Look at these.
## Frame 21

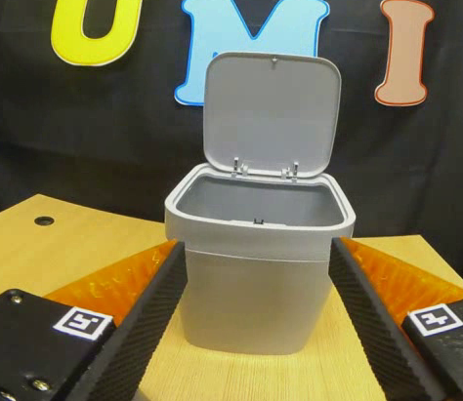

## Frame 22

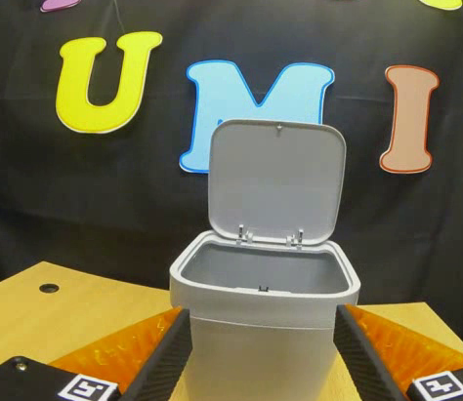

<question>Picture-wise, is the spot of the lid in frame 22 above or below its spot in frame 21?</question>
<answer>below</answer>
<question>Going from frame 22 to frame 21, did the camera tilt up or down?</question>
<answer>down</answer>
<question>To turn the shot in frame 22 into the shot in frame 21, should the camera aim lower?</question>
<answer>yes</answer>
